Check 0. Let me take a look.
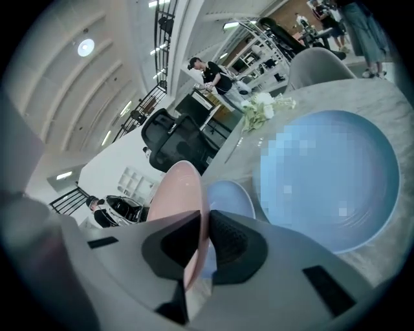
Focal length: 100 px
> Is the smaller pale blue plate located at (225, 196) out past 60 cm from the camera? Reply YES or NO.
NO
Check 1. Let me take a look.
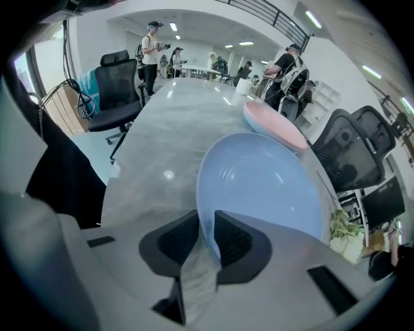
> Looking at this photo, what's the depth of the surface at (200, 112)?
around 26.7 cm
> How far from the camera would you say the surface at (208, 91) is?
around 42.8 cm
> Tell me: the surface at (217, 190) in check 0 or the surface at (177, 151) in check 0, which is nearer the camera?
the surface at (217, 190) in check 0
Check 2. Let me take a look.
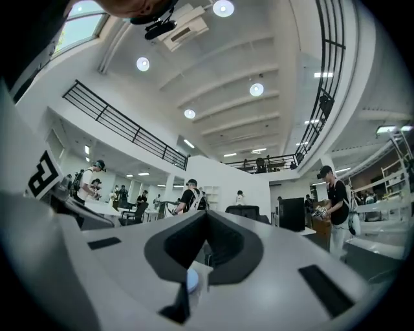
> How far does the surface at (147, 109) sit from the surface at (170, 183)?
around 359.9 cm
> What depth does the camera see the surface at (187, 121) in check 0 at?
around 72.1 cm
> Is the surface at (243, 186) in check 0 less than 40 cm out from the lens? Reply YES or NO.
YES
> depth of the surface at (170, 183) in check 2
around 423.7 cm
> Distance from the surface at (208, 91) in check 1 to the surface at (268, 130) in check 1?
around 37.8 cm
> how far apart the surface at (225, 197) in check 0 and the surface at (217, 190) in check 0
around 3.3 cm
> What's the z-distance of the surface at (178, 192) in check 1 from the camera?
around 12.9 cm
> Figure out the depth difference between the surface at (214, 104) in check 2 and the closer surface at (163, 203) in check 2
around 149.7 cm
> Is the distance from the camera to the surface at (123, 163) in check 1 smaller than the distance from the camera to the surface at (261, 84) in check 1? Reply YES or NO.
YES
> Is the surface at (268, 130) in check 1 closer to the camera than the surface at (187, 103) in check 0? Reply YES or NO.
YES
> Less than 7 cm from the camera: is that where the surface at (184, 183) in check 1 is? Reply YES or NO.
NO
